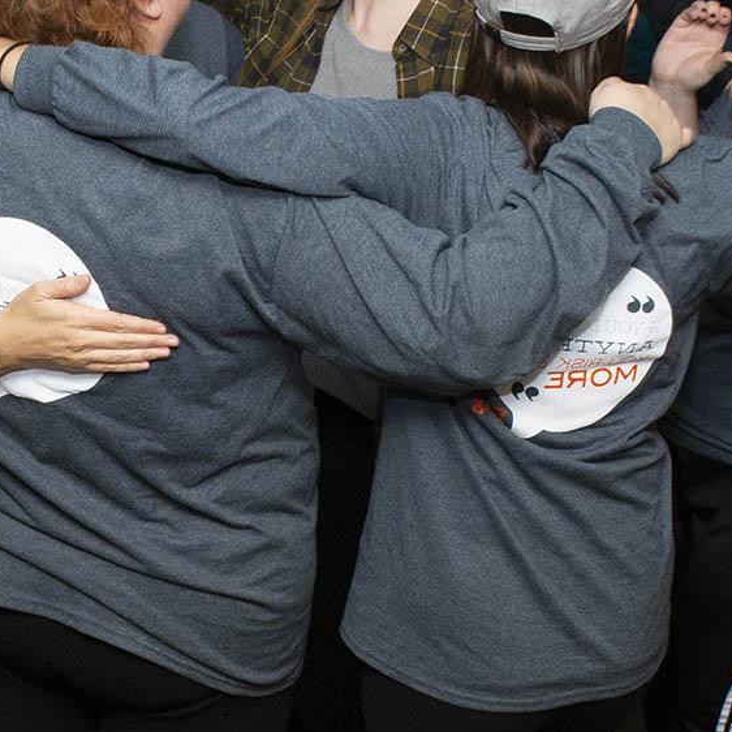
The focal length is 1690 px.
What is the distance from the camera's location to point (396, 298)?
1.36m

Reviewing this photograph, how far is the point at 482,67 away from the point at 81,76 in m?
0.39

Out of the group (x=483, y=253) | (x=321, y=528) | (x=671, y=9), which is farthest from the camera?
(x=671, y=9)

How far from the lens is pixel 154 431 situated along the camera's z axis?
4.94ft

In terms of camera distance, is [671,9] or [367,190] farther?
[671,9]

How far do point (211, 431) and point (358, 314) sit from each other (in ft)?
0.73

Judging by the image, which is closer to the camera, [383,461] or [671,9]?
[383,461]

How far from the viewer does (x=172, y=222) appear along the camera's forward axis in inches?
55.2

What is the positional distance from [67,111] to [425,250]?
312mm

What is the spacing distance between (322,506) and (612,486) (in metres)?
0.56

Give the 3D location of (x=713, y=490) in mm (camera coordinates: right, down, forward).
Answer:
(417, 150, 2009)

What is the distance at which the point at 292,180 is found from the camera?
137cm

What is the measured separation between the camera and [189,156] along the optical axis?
4.49ft

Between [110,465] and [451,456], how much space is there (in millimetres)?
313

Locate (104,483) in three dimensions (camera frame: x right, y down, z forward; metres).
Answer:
(-0.23, 0.11, 1.54)

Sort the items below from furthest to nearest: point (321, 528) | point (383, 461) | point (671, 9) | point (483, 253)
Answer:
point (671, 9), point (321, 528), point (383, 461), point (483, 253)

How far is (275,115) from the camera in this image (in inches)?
54.4

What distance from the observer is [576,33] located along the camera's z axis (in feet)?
4.91

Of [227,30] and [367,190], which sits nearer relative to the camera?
[367,190]

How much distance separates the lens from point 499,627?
159 centimetres

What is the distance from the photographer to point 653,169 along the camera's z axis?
1.47 m

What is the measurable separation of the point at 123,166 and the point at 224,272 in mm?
121

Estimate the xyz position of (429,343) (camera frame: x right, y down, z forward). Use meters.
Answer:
(0.05, -0.02, 1.36)
